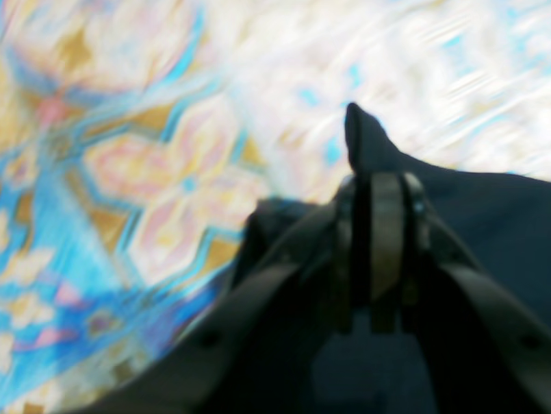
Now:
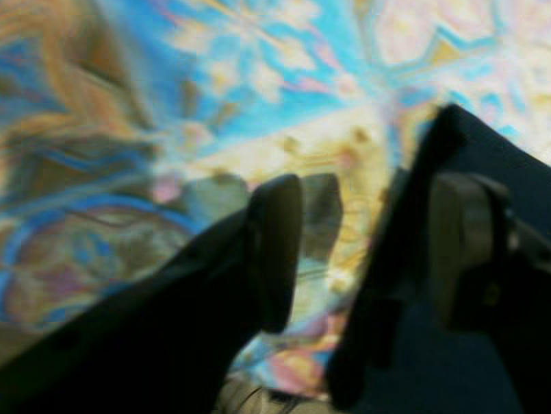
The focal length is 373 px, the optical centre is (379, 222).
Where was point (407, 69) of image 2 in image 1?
[176, 281]
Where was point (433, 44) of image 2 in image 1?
[203, 247]
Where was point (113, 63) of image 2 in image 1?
out of view
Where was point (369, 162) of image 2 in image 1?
hidden
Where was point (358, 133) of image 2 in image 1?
[124, 368]
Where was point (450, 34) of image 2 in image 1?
[222, 231]
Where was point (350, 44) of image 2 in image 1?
[96, 279]
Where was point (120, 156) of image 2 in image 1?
out of view
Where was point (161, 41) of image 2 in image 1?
out of view
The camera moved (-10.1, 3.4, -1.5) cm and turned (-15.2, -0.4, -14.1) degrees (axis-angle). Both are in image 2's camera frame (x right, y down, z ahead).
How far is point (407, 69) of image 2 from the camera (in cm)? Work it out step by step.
Same point in image 1: (176, 281)
Lens distortion: small
Corrected for the turn = (176, 281) rotated by (15.2, 0.4, 14.1) degrees = (181, 131)
Disparity in x = 181 - 407 = -226 px
Pixels from centre = 181 - 379 = -198 px
Depth = (focal length * move right - pixels from centre * move ahead) / disparity = (373 * (-10.1) - (-198) * (-1.5)) / (-226) = (-3767.3 - 297) / (-226) = -4064.3 / (-226) = 18.0 cm
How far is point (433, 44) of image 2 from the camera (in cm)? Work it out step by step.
Same point in image 1: (203, 247)
Lens distortion: small
Corrected for the turn = (203, 247) rotated by (15.2, 0.4, 14.1) degrees = (212, 103)
Disparity in x = 212 - 433 = -221 px
Pixels from centre = 212 - 379 = -167 px
Depth = (focal length * move right - pixels from centre * move ahead) / disparity = (373 * (-10.1) - (-167) * (-1.5)) / (-221) = (-3767.3 - 250.5) / (-221) = -4017.8 / (-221) = 18.2 cm
